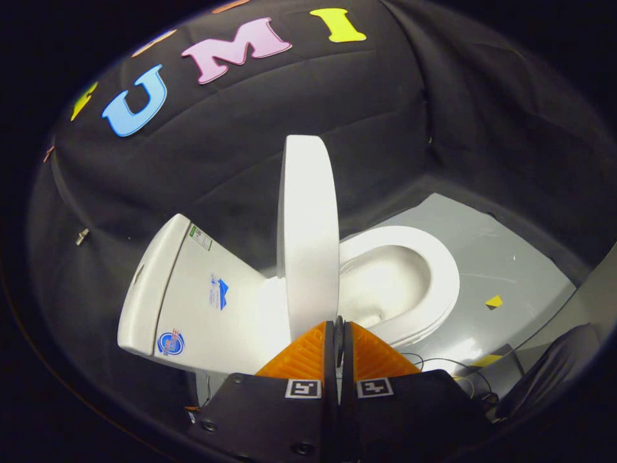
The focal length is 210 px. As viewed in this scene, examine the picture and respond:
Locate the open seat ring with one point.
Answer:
(434, 270)

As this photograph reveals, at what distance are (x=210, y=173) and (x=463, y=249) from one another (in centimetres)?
128.0

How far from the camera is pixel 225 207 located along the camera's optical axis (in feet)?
2.935

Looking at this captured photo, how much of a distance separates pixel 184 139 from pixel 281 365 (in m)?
0.855

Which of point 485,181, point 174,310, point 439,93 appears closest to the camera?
point 174,310

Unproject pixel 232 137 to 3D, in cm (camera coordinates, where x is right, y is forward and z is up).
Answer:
(-30.8, 68.4, 41.0)

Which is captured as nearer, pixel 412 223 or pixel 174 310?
pixel 174 310

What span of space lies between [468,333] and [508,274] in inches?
16.30

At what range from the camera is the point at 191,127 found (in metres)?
0.587

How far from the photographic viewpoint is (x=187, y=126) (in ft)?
1.893

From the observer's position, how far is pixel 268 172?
847 millimetres

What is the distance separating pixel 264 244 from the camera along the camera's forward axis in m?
1.149

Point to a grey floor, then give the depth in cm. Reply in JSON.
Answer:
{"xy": [498, 257], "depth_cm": 72.4}

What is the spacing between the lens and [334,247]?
0.143 metres

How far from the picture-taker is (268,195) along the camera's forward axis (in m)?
0.931

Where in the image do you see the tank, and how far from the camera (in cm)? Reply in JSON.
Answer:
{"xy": [183, 302], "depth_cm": 31.1}

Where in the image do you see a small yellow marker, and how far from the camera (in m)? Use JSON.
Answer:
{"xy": [493, 301], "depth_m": 0.590}

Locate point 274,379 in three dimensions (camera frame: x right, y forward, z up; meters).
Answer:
(-0.018, 0.066, -0.073)

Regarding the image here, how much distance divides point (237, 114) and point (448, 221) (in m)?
1.260

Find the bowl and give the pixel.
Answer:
(382, 283)

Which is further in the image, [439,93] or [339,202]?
[339,202]

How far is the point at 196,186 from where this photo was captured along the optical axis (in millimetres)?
769
